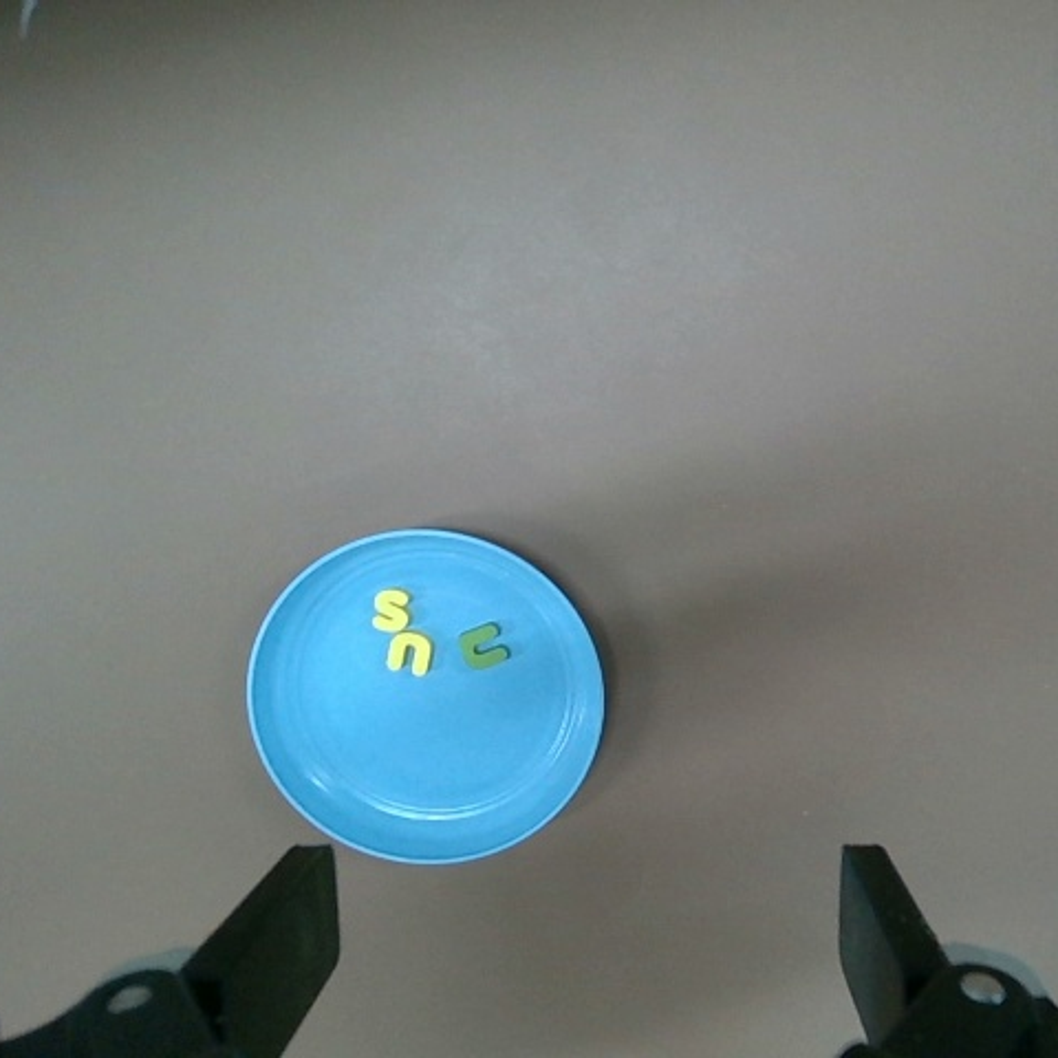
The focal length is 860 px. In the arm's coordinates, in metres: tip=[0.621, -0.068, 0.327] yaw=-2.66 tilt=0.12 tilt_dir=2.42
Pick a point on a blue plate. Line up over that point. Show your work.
Blue plate: at (426, 688)
Spot straight below the gripper: (601, 530)
Offset right in the picture ~ -0.104 m
Offset up in the picture ~ -0.088 m
Picture right, in the arm's axes = (cos(yaw), sin(yaw)) = (cos(-2.66), sin(-2.66)) = (-0.886, -0.463)
Picture up, in the arm's axes = (-sin(yaw), cos(yaw)) = (0.463, -0.886)
Move = offset right * picture right + offset up * picture up = -0.104 * (-0.886, -0.463) + (-0.088) * (0.463, -0.886) = (0.051, 0.126) m
Goal = tip + move = (0.621, -0.068) + (0.051, 0.126) = (0.672, 0.058) m
Distance to move = sqrt(0.051**2 + 0.126**2) = 0.136 m
Lined up to begin with (within 0.02 m)? 0.136 >= 0.02, so no
